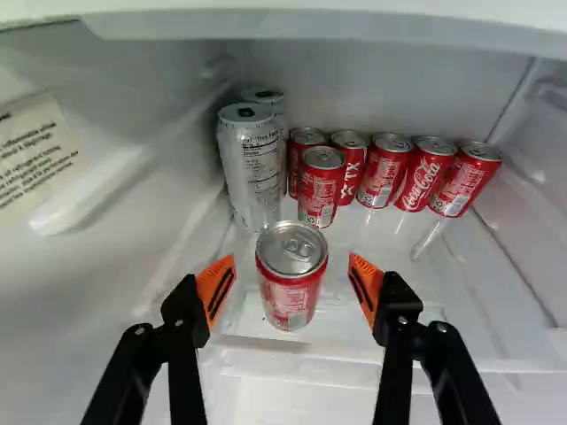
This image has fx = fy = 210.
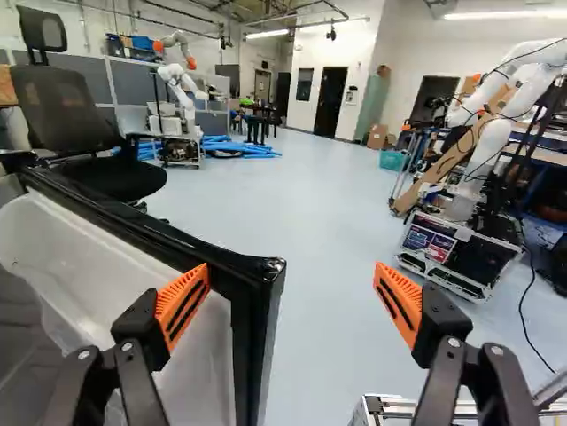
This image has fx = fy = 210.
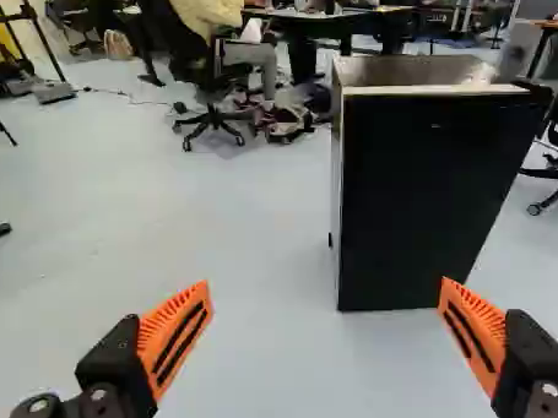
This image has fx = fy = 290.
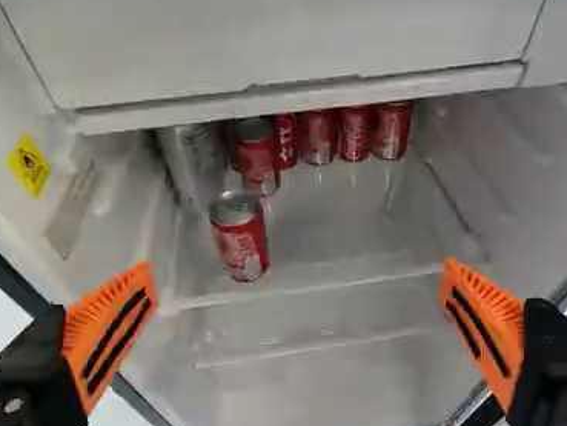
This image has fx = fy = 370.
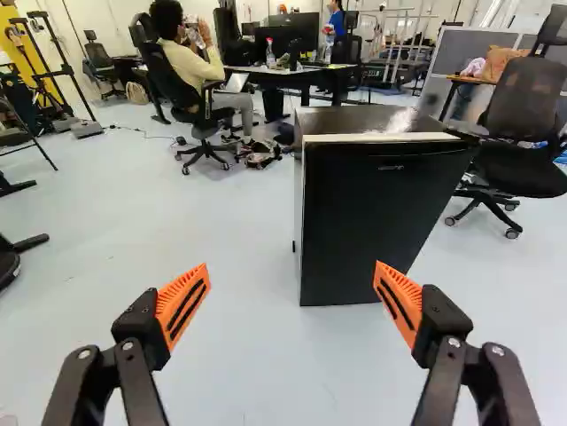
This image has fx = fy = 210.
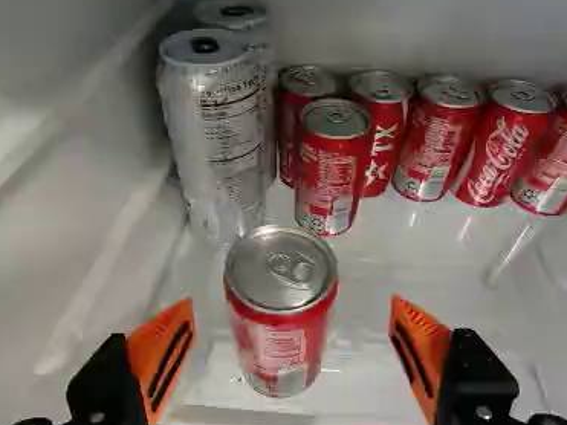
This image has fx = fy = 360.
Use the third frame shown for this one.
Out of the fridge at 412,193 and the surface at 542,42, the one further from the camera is the surface at 542,42.
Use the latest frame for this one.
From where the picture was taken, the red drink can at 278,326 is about 16.2 centimeters away.
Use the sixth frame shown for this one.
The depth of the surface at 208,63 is 21.1 centimeters.
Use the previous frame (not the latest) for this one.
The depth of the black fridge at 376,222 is 70.2 centimeters.
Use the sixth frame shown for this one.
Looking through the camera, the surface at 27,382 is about 15.1 centimeters away.
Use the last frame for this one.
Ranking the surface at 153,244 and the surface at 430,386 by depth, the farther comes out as the surface at 153,244.
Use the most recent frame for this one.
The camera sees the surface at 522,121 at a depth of 28.5 centimeters.
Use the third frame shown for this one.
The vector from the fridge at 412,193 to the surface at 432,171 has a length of 7.6 centimeters.
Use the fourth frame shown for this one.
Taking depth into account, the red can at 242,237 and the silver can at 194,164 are 13.0 centimeters apart.
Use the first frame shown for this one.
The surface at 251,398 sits 43.1 centimeters from the camera.
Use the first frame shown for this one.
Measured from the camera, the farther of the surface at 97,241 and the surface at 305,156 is the surface at 305,156.
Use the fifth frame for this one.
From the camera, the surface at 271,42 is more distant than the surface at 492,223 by 44.0 centimeters.
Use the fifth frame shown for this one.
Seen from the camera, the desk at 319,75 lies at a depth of 192.7 centimeters.
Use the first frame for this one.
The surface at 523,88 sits 24.5 centimeters from the camera.
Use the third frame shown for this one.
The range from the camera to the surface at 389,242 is 84.9 centimeters.
